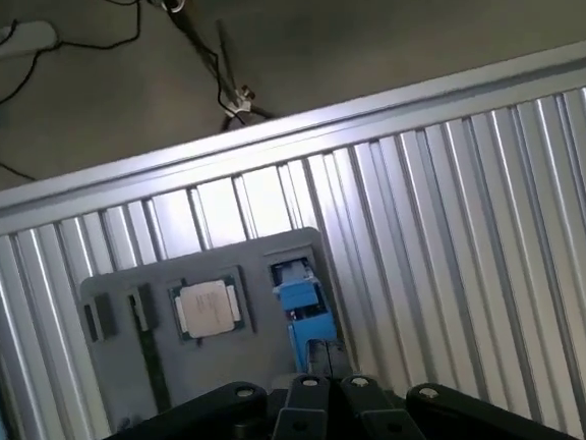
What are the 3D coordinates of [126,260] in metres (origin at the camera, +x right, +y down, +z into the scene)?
(-0.141, 0.034, 0.338)

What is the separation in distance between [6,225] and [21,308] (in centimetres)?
7.2

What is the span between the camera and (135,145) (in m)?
1.154

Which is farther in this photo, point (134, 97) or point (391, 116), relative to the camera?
point (134, 97)

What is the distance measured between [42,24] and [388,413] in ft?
4.615

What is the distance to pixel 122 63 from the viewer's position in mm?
1152

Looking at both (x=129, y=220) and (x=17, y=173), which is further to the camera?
(x=17, y=173)

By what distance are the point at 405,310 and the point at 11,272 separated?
1.107 ft

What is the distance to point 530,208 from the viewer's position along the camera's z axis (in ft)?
1.095

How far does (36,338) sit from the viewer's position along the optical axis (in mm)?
340

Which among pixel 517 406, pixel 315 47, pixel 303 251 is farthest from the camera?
pixel 315 47

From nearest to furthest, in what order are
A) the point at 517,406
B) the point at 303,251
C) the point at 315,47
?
the point at 303,251 < the point at 517,406 < the point at 315,47

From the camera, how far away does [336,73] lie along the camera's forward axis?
1.141 metres

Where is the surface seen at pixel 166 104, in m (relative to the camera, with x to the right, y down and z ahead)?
(-0.362, -0.330, 1.152)

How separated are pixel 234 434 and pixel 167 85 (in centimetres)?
119.4

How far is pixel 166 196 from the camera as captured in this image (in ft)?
1.108

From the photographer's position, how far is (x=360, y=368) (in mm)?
335

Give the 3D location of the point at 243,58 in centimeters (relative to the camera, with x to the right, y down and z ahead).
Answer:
(-14.0, -45.9, 114.7)

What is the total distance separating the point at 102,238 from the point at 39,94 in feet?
3.487

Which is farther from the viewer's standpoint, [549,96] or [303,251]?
[549,96]

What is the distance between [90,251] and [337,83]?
951 millimetres

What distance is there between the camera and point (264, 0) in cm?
114.8

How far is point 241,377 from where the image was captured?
33.0cm
